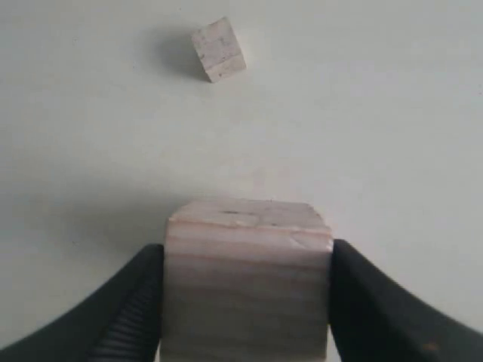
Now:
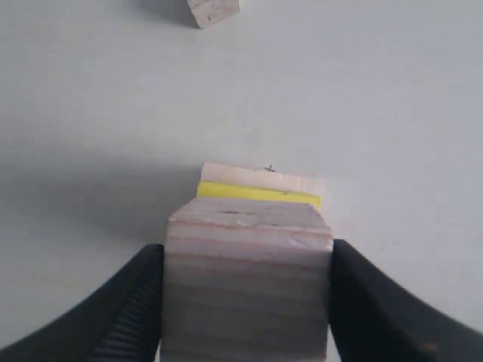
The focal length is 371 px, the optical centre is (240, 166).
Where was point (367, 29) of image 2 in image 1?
[355, 84]
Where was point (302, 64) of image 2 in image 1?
[299, 113]
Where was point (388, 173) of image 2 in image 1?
[374, 208]
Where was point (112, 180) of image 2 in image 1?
[135, 212]
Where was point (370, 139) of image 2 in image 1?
[359, 179]
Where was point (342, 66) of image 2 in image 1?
[333, 116]
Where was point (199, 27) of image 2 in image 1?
[211, 81]
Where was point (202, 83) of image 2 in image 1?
[213, 128]
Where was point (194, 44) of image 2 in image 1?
[207, 95]
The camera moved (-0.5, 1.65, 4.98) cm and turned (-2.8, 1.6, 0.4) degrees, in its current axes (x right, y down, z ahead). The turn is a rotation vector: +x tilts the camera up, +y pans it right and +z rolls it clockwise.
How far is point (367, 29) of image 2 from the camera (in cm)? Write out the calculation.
In image 1: (355, 84)
Lens distortion: small
Corrected for the turn = (355, 84) rotated by (2.8, -1.6, -0.4) degrees = (344, 65)
Disparity in y = 65 - 29 = 36 px
Pixels from centre = 65 - 166 = -101 px
Depth = (focal length × move down - pixels from centre × move ahead) / disparity = (371 × 1.65 - (-101) × 4.98) / 36 = (612.15 - (-502.98)) / 36 = 1115.13 / 36 = 31.0 cm
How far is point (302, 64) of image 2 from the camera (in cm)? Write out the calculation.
In image 1: (299, 113)
Lens distortion: small
Corrected for the turn = (299, 113) rotated by (2.8, -1.6, -0.4) degrees = (288, 94)
Disparity in y = 94 - 64 = 30 px
Pixels from centre = 94 - 166 = -72 px
Depth = (focal length × move down - pixels from centre × move ahead) / disparity = (371 × 1.65 - (-72) × 4.98) / 30 = (612.15 - (-358.56)) / 30 = 970.71 / 30 = 32.4 cm
